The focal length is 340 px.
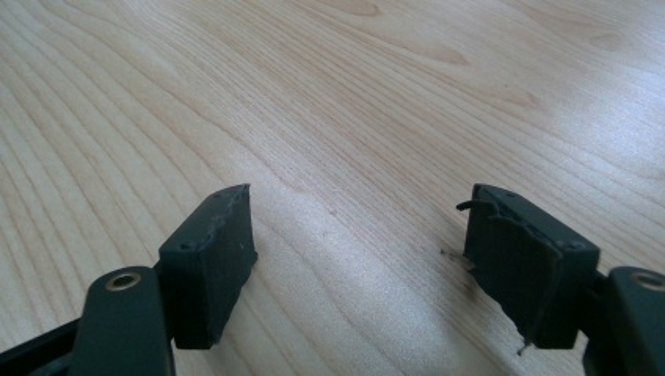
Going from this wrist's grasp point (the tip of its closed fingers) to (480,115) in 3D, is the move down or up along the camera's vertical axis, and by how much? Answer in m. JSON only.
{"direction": "up", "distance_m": 0.037}

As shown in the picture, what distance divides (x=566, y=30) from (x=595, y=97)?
1.72 inches

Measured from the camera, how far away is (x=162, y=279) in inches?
2.51

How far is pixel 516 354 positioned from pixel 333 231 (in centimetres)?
6.1

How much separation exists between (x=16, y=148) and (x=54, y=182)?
2.5 centimetres

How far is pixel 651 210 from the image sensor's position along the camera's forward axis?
0.112 m

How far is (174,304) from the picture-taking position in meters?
0.065

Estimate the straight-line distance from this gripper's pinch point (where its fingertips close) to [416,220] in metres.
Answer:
0.019

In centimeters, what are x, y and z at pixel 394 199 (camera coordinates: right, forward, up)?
(2.1, 11.5, -0.4)

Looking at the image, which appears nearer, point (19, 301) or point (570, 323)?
point (570, 323)

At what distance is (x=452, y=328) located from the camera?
0.094 meters

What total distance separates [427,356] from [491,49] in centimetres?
13.3

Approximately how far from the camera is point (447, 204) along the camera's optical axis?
114mm

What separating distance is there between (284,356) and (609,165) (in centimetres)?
12.8

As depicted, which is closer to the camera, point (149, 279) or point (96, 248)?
point (149, 279)

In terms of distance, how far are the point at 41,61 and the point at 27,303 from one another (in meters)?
0.111

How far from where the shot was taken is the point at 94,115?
5.28 inches

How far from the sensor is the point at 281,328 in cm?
9.5

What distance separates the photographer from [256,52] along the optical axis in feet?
0.499

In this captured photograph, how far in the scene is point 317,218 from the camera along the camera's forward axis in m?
0.111

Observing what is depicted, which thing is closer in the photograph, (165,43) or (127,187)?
(127,187)

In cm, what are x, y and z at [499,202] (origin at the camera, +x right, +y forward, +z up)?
(3.9, 7.9, -0.3)

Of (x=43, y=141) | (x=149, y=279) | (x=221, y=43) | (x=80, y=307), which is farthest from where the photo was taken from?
(x=221, y=43)

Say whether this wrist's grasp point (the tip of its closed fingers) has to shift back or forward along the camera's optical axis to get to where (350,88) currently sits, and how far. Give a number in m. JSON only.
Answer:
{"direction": "forward", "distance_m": 0.028}

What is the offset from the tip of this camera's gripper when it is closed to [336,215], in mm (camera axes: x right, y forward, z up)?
(-7, 0, -1)

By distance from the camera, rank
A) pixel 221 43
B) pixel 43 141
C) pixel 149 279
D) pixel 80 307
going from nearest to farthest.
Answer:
1. pixel 149 279
2. pixel 80 307
3. pixel 43 141
4. pixel 221 43

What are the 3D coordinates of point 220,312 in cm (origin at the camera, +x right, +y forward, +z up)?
(-2.3, 7.1, -2.6)
